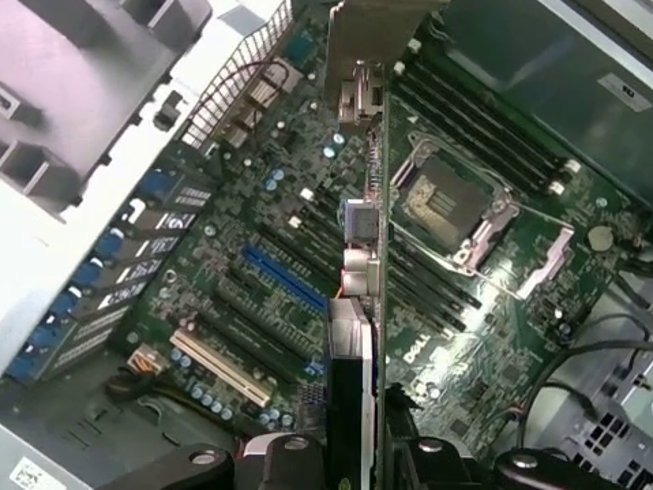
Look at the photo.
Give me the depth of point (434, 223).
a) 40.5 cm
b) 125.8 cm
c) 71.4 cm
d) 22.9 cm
a
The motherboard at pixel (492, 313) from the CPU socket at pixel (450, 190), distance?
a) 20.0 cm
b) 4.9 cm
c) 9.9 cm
c
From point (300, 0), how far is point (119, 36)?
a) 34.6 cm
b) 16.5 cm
b
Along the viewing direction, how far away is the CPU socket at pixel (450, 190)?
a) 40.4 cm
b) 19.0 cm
a
